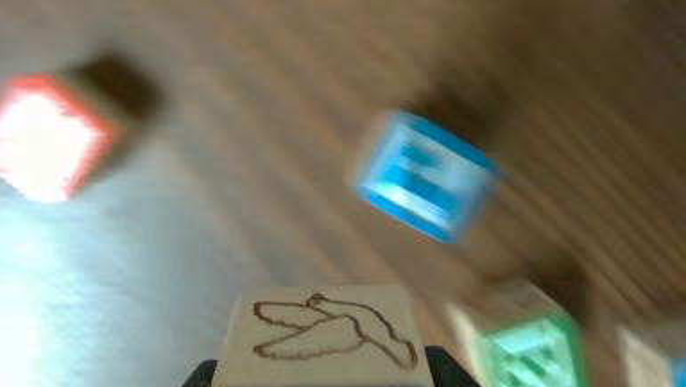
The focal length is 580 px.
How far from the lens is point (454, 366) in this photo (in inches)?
3.42

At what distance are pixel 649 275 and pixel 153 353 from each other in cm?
18.7

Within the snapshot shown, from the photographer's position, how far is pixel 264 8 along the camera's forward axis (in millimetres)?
192

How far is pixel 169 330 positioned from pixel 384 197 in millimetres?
97

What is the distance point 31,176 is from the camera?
0.17 meters

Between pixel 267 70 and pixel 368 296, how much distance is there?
4.62 inches

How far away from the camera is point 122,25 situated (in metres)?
0.19

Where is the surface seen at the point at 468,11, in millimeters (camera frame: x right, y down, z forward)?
(42, -61, 198)

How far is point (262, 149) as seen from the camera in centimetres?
20.1

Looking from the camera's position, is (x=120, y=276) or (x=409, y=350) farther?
(x=120, y=276)

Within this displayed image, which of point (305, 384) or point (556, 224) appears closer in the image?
point (305, 384)

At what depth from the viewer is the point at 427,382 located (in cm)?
7.6

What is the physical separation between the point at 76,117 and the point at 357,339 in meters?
0.12

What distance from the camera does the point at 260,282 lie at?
210mm

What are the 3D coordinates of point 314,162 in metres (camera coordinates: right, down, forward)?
(-0.010, -0.011, 0.203)

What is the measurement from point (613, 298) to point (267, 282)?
12.9 centimetres

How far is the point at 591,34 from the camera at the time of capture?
203mm

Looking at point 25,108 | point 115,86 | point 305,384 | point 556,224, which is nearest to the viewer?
point 305,384

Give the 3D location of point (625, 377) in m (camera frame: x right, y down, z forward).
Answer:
(0.109, 0.071, 0.230)

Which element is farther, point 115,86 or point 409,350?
point 115,86

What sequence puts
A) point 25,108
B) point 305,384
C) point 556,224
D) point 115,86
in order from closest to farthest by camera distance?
point 305,384
point 25,108
point 115,86
point 556,224

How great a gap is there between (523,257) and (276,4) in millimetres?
126

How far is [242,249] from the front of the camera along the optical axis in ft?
0.68
